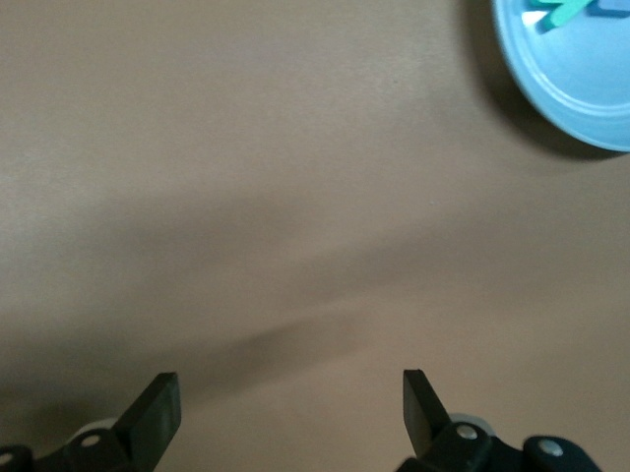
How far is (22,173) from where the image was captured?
0.700ft

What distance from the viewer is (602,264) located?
268 mm

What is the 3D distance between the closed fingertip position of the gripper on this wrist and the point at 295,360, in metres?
0.10

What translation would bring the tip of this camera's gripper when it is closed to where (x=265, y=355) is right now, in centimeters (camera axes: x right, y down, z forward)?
(-2.4, 1.9, 9.0)

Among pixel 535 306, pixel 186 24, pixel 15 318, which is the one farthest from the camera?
pixel 535 306

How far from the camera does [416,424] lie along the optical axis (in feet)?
0.42

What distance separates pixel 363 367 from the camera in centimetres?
26.4

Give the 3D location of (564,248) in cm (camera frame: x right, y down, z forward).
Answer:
(17.2, 0.8, 26.2)

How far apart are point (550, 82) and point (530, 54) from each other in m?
0.02

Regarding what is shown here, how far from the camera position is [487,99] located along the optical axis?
0.23 metres

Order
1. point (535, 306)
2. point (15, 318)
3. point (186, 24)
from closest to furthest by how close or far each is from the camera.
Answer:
point (186, 24), point (15, 318), point (535, 306)

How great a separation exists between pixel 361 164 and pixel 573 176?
14.4cm

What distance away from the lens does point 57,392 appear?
24.3 centimetres

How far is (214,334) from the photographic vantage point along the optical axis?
24.7 cm

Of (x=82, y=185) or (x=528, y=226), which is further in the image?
(x=528, y=226)

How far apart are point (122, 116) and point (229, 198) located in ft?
0.24

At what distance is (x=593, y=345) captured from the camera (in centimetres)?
28.3

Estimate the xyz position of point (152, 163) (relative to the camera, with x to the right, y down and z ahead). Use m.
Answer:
(-0.096, -0.043, 0.220)

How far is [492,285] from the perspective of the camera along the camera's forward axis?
0.860 feet

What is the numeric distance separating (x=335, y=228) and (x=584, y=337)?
208mm

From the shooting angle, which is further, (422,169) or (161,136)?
(422,169)

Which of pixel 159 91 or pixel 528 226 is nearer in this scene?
pixel 159 91

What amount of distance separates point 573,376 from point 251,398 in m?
0.24

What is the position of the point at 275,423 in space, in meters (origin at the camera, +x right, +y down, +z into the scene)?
(-0.030, 0.131, 0.266)

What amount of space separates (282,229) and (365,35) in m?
0.12

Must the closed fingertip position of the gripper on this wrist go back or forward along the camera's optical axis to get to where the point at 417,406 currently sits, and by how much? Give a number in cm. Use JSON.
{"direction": "back", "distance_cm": 3.8}

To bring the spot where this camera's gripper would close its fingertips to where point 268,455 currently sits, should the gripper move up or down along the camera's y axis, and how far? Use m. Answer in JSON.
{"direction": "down", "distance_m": 0.097}
